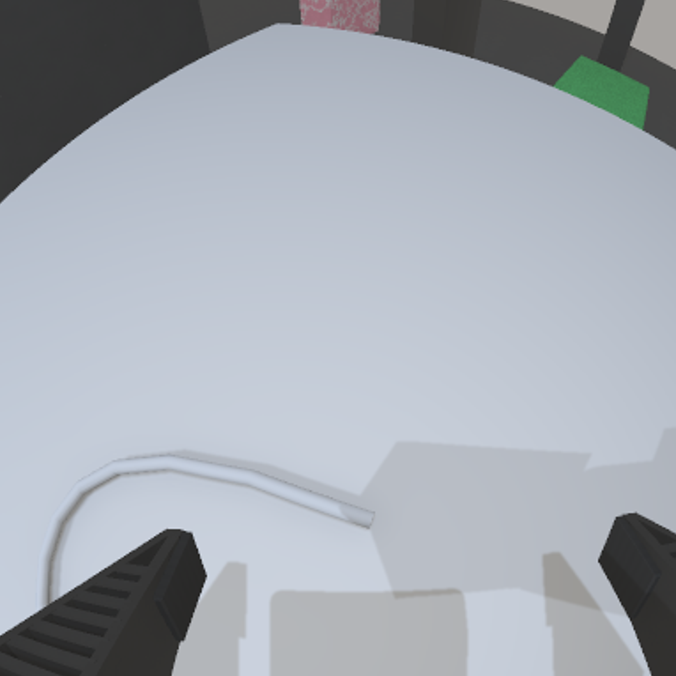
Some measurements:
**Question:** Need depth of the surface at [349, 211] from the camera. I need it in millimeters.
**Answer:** 200 millimeters

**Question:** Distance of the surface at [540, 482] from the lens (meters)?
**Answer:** 0.128 meters

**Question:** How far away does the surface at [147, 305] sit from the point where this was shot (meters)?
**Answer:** 0.177 meters

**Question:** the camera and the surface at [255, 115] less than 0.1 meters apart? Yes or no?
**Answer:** No

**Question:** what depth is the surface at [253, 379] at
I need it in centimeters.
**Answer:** 15.5 centimeters

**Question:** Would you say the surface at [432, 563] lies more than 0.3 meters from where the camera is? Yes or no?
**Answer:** No

